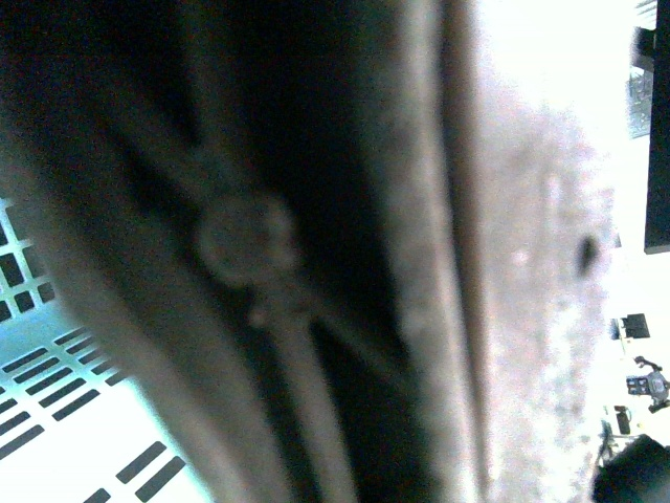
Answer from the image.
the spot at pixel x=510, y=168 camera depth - 0.082 m
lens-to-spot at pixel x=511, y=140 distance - 0.081 m
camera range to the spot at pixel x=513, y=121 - 0.079 m
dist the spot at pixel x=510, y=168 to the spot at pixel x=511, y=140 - 0.005 m
